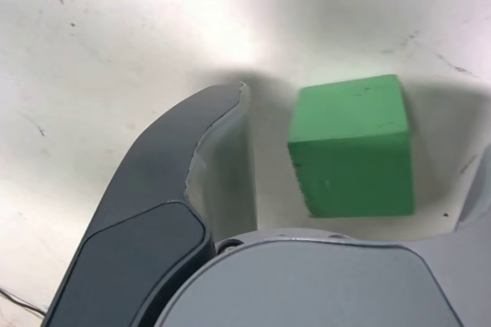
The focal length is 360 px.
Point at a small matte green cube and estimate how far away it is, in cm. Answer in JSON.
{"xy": [350, 140], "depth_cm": 12.0}
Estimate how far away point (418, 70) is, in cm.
14.0
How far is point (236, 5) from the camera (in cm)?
14.2
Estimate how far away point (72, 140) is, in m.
0.211
